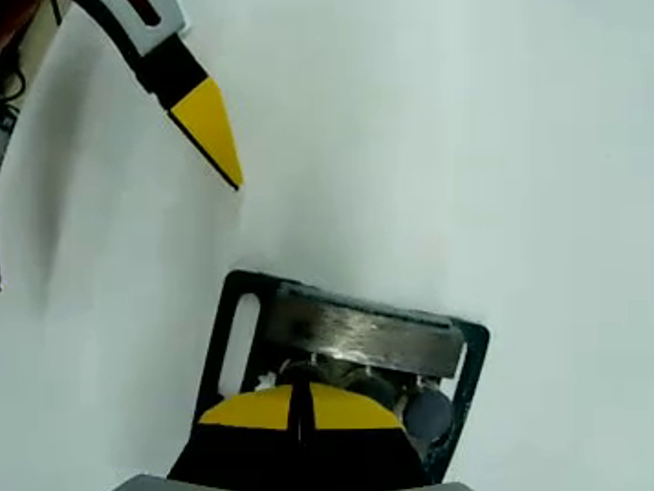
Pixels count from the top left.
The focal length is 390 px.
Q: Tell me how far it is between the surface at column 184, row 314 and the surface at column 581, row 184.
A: 0.237 meters
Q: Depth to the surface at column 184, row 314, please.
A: 0.188 meters
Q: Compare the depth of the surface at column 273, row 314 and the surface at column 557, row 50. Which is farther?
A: the surface at column 557, row 50
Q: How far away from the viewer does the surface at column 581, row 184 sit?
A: 0.197 meters
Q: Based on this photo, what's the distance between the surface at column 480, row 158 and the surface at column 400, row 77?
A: 0.063 meters
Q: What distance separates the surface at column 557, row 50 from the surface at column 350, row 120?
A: 0.157 meters
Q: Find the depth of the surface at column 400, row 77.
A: 0.198 meters
